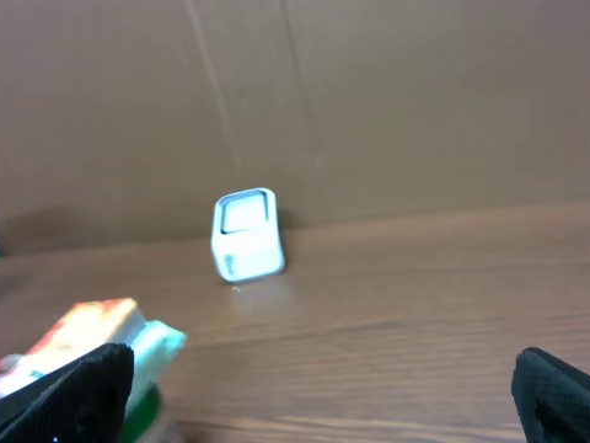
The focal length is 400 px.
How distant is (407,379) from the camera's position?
329 millimetres

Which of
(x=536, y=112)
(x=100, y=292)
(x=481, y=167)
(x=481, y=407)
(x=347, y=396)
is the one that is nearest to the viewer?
(x=481, y=407)

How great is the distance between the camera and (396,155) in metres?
0.59

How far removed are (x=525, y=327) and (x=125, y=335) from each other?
330mm

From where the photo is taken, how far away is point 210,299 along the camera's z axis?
537 millimetres

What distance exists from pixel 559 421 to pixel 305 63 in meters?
0.57

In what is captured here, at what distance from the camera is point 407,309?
414mm

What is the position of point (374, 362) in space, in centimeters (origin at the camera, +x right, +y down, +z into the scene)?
(7.3, 12.8, 35.8)

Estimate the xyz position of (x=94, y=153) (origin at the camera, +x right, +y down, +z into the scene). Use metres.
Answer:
(-0.367, -0.125, 0.756)

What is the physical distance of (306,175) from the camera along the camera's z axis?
0.65 m

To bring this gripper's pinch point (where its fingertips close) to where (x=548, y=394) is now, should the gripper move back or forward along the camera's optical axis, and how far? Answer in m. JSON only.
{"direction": "back", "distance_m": 0.018}

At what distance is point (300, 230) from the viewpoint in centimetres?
67.3

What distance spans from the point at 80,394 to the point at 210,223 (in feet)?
2.21

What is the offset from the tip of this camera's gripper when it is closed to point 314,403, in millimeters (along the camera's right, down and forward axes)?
(9, 118, 239)

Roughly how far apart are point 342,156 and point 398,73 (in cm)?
14.7

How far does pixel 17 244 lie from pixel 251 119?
66.5 cm

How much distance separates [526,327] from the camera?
345 mm

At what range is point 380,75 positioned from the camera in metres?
0.55

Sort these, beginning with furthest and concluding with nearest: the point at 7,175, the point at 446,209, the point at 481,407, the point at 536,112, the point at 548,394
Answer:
the point at 7,175
the point at 446,209
the point at 536,112
the point at 481,407
the point at 548,394

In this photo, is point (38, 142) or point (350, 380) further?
point (38, 142)

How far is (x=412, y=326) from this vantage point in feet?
1.27

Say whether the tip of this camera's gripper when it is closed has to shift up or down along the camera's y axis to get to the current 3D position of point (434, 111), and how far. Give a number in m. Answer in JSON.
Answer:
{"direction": "up", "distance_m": 0.189}

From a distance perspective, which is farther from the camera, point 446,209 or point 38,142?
point 38,142

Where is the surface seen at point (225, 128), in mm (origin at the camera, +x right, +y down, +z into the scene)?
(-111, -150, 654)

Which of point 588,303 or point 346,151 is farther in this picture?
point 346,151

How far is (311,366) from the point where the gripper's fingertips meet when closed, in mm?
298

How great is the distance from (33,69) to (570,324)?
34.15 inches
